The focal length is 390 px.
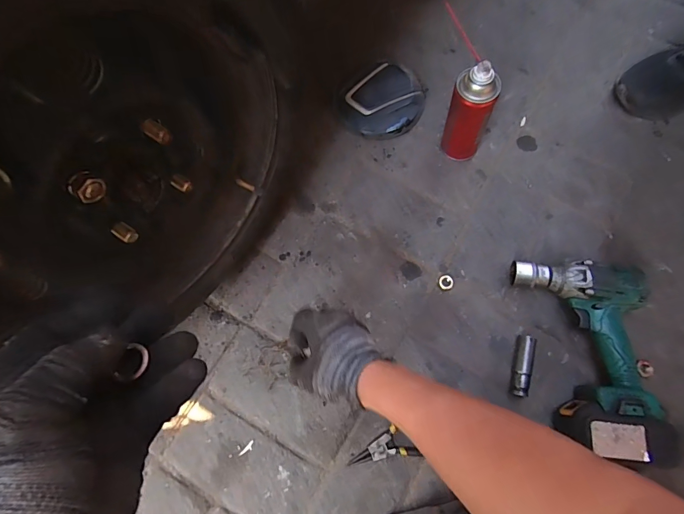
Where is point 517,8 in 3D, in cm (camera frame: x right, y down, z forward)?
(33.1, -46.8, 70.6)

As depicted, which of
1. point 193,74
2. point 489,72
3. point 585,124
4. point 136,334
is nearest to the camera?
point 136,334

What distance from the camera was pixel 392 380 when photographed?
14.64 inches

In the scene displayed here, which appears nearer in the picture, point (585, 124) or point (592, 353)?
point (592, 353)

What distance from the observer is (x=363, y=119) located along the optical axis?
2.094ft

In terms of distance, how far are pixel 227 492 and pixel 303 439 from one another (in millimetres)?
111

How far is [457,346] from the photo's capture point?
55.2 cm

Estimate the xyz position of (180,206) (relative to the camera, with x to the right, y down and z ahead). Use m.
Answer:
(-0.170, -0.054, 0.422)

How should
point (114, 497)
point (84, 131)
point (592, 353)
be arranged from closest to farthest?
point (114, 497) < point (84, 131) < point (592, 353)

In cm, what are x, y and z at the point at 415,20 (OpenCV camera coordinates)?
(13.5, -43.4, 69.8)

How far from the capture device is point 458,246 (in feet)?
1.92

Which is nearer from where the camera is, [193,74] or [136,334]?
[136,334]

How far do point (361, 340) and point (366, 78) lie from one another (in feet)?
1.46

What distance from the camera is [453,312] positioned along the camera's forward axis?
1.854ft

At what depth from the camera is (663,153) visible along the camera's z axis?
614mm

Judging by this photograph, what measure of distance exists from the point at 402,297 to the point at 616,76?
0.54 m

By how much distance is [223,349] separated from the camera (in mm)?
566

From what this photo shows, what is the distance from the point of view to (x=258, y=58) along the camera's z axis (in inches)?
14.52

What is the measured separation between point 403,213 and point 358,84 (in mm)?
230

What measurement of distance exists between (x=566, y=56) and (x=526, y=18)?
106 millimetres

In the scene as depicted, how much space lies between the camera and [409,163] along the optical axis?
631 mm

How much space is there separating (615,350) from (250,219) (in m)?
0.49

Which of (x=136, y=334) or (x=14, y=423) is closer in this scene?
(x=14, y=423)
